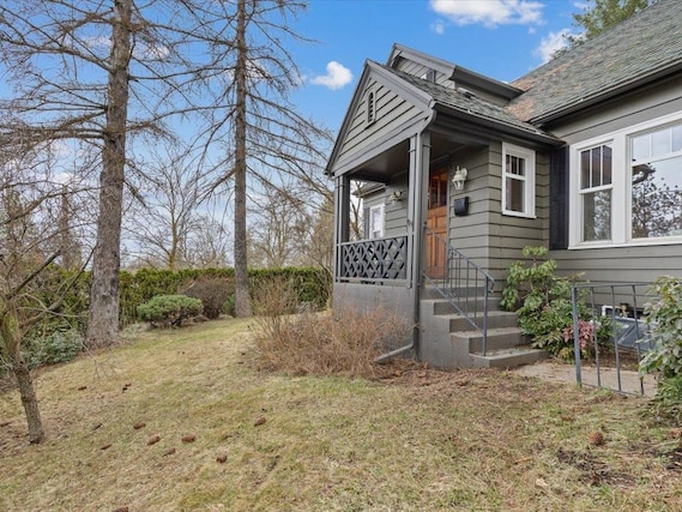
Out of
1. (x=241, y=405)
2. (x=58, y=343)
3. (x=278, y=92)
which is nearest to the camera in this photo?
(x=241, y=405)

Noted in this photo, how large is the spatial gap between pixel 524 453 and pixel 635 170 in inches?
187

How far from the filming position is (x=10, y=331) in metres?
3.66

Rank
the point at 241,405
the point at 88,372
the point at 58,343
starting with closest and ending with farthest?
the point at 241,405
the point at 88,372
the point at 58,343

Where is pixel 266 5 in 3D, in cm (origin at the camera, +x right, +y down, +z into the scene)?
(-207, -703, 1072)

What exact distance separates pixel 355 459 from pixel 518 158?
5528mm

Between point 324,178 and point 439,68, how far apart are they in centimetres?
535

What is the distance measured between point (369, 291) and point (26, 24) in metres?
7.93

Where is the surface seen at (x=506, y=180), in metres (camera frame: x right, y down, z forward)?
(2.69, -1.22, 6.03)

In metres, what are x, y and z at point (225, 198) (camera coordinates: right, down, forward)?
(-3.42, -1.72, 11.46)

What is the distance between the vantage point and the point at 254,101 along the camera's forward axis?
11.4m

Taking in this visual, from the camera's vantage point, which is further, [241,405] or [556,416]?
[241,405]

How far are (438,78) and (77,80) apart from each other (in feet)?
23.7

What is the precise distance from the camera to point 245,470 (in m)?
2.62

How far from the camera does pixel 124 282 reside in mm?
10276

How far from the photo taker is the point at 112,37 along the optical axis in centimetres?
813

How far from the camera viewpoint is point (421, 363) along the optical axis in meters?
5.15

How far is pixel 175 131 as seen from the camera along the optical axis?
352 inches

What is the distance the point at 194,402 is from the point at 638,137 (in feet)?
22.0

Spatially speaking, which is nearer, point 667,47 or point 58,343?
point 667,47

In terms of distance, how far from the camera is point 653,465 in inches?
82.4

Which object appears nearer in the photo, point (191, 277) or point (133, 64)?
point (133, 64)

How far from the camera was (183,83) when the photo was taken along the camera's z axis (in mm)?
9654
